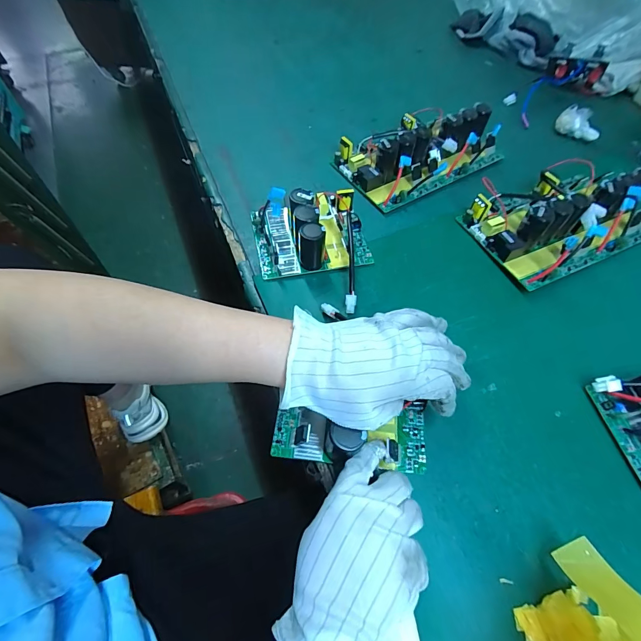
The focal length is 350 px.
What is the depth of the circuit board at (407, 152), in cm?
52.1
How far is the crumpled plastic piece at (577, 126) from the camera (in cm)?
58.2
